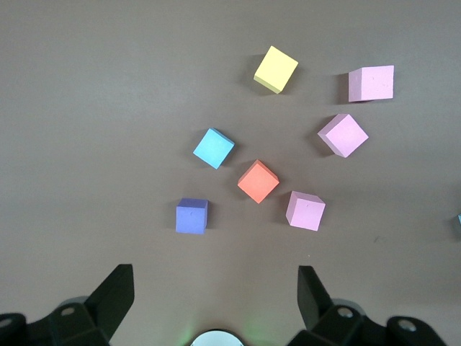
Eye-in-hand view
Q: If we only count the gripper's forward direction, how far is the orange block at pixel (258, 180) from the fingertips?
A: 40.9cm.
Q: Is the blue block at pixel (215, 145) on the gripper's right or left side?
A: Left.
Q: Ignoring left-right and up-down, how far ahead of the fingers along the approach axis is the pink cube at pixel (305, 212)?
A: 41.6cm.
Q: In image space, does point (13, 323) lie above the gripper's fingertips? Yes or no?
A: No.
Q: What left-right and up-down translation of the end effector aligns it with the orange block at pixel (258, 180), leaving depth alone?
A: Right 6.1cm, then up 1.7cm.
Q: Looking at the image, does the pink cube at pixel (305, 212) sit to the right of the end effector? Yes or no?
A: Yes.
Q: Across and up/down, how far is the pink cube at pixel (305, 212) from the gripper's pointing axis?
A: Right 16.0cm, then down 5.0cm.
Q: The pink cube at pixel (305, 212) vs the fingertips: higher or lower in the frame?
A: Higher.
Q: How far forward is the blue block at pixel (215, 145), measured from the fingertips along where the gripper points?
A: 40.6cm.
